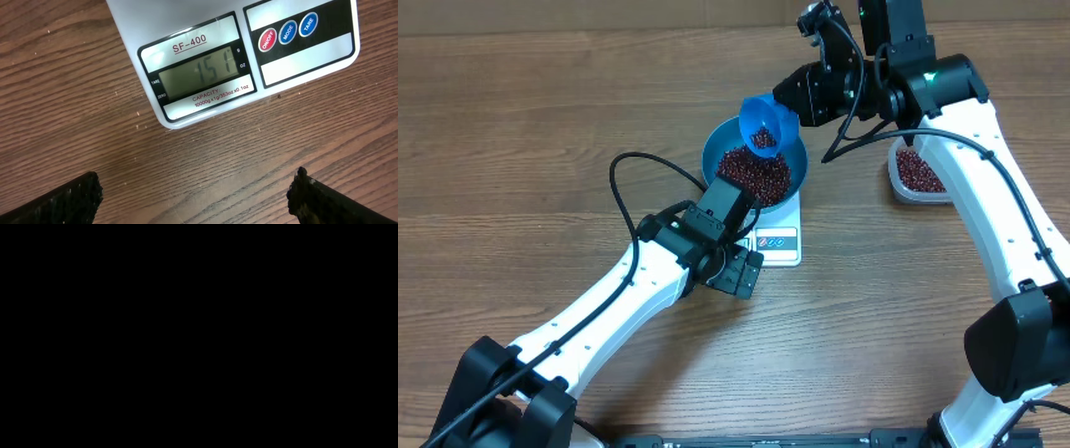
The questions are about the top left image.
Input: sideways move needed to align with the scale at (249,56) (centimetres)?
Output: Right by 3.4 cm.
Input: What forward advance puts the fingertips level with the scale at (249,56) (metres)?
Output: 0.069 m.
